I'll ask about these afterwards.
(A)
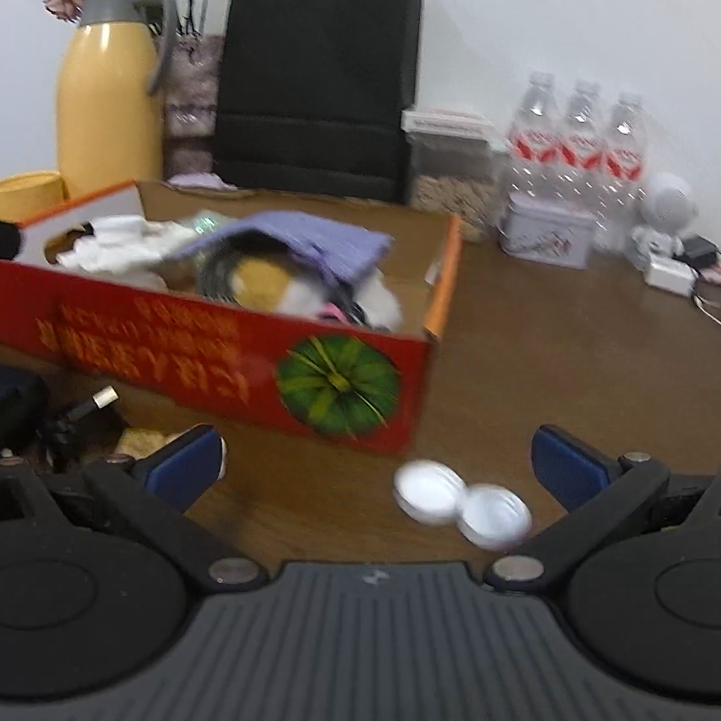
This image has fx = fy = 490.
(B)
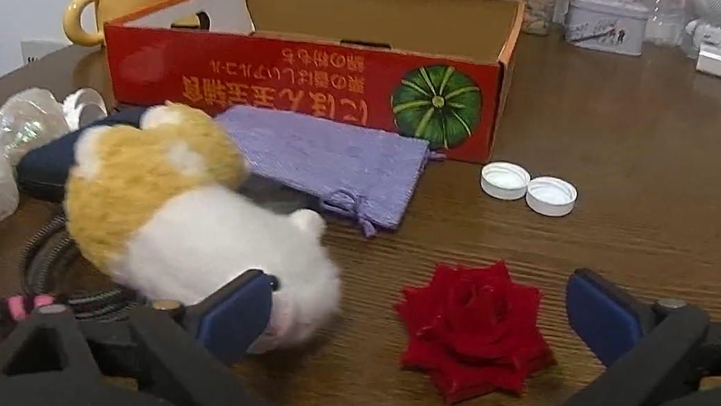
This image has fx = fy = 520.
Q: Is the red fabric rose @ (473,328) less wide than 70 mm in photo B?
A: yep
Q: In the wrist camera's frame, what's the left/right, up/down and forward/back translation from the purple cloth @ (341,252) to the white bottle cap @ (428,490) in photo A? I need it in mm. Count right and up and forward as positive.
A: 44, -114, -80
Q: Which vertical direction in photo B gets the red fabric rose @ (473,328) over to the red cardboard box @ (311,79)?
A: up
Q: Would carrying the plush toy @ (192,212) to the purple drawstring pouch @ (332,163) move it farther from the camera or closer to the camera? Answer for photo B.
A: farther
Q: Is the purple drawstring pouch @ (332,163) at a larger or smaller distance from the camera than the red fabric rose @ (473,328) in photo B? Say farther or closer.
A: farther
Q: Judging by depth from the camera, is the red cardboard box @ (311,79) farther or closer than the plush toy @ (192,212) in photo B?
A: farther
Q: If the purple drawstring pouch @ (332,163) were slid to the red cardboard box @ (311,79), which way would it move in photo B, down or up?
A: up
